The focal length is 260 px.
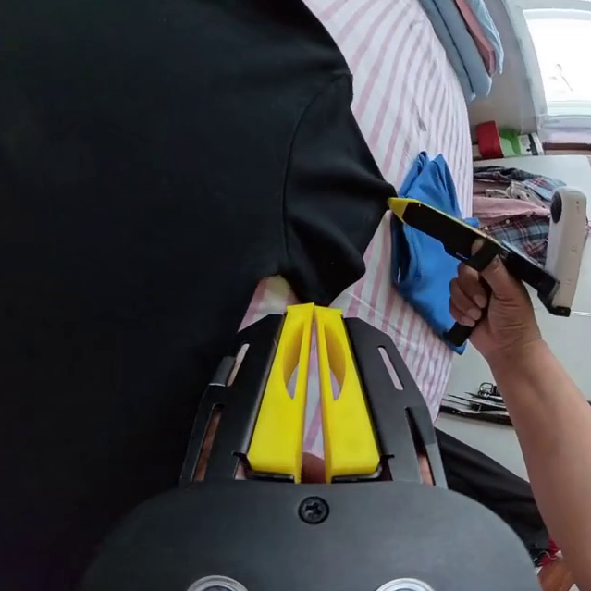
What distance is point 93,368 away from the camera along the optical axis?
107 mm

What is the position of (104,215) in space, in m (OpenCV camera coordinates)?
(-0.097, -0.041, 0.108)

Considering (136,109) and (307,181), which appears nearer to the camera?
(136,109)

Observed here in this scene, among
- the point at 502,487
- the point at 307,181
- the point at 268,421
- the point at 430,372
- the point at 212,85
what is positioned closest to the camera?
the point at 268,421

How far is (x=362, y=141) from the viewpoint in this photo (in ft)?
0.80

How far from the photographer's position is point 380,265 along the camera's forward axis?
282 mm

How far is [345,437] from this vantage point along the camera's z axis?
64mm

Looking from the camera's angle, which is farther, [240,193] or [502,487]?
[502,487]

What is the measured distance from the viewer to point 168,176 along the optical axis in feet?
0.42

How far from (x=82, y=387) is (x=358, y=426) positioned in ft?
0.44

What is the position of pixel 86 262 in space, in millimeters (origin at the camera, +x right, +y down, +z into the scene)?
(-104, -18, 104)

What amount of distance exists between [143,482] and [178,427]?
4.5cm

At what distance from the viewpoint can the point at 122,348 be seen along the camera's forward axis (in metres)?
0.12

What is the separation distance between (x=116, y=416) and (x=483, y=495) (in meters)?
1.21

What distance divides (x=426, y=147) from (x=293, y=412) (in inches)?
18.91

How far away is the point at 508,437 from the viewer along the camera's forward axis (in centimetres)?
74.9

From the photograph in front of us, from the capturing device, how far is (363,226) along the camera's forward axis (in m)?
0.24

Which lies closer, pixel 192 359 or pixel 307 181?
pixel 192 359

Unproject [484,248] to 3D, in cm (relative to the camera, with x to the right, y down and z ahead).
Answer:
(15.9, -4.2, 18.3)

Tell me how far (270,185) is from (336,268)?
0.09m

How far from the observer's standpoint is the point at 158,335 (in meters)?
0.13

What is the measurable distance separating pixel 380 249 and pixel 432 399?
1.099 feet

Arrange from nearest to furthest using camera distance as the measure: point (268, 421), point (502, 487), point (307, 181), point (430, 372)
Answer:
1. point (268, 421)
2. point (307, 181)
3. point (430, 372)
4. point (502, 487)
